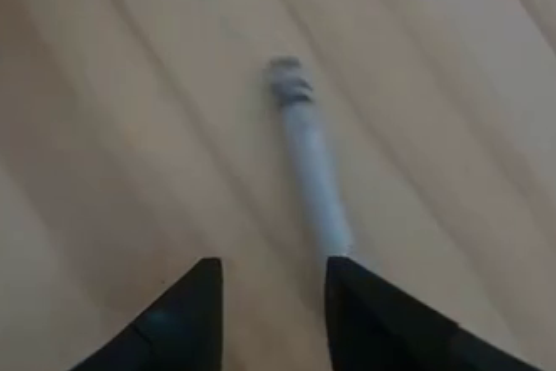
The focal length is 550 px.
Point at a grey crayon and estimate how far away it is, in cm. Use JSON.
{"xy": [311, 158], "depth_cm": 14.5}
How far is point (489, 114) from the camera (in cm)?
14.7
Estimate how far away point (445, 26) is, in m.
0.149
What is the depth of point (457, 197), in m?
0.144
